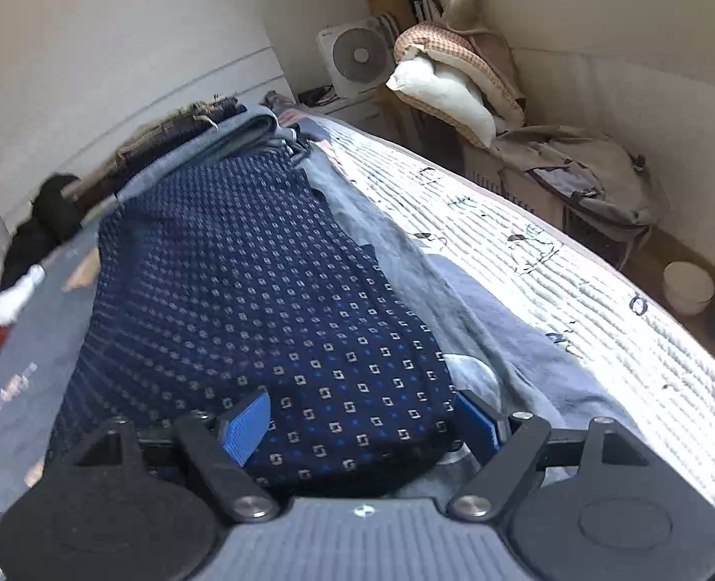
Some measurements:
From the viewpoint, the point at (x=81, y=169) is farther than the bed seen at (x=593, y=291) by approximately 111 centimeters.
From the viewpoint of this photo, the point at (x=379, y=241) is 34 centimeters away.
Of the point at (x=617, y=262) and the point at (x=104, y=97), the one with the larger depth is the point at (x=104, y=97).
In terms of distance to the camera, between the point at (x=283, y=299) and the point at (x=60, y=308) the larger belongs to the point at (x=60, y=308).
